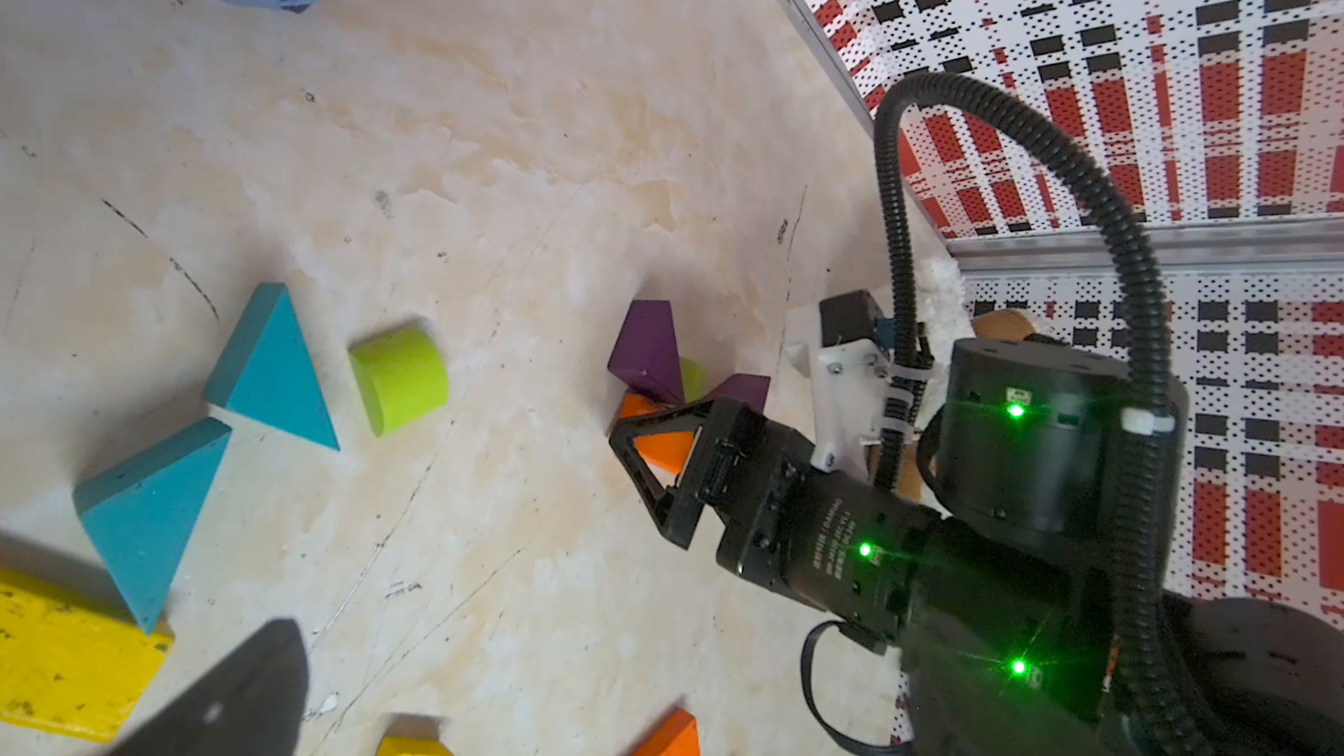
Would you say the lime-green block at pixel (x=402, y=372) is wider than 5 cm?
No.
